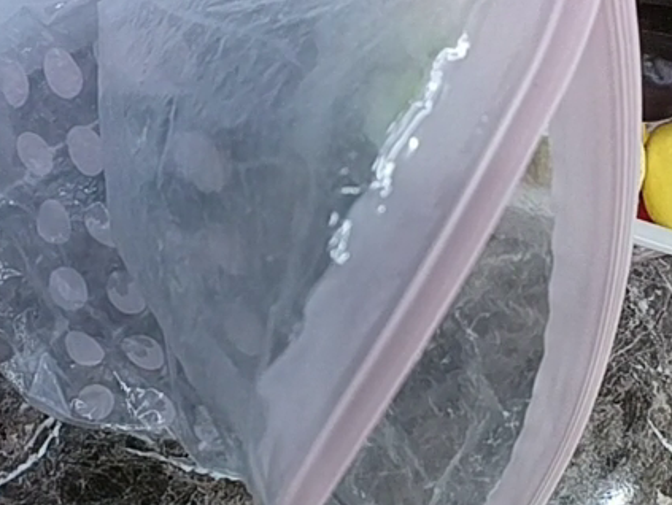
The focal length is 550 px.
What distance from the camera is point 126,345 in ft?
0.764

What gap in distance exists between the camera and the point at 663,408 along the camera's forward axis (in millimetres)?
354

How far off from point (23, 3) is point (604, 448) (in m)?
0.574

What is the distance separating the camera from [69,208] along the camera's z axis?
237 mm

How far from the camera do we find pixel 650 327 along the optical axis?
38.2 cm

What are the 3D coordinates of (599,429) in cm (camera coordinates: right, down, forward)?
(18.9, 12.3, 34.2)

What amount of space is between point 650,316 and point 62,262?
41.3 centimetres

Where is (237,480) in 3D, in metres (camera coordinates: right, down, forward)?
(-0.057, 0.137, 0.303)

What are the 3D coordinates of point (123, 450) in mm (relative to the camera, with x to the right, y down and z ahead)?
(-127, 121, 298)

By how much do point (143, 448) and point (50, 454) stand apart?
0.203 feet

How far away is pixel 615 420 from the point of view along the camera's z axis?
1.136ft

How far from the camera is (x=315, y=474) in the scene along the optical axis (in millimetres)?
64

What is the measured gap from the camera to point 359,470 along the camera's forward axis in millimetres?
220

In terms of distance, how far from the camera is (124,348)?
23.3 centimetres

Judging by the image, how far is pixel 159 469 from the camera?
297 mm
